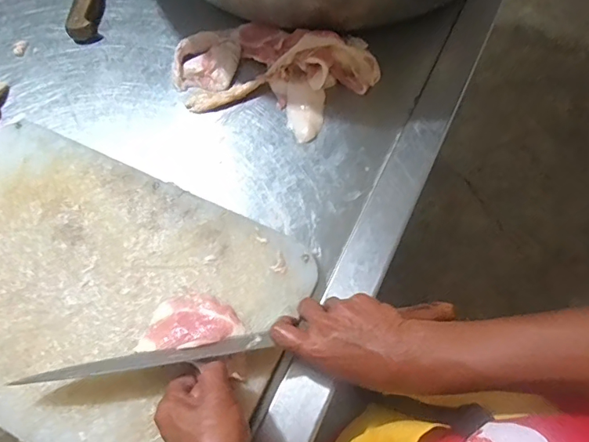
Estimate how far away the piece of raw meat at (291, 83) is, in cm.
61.1
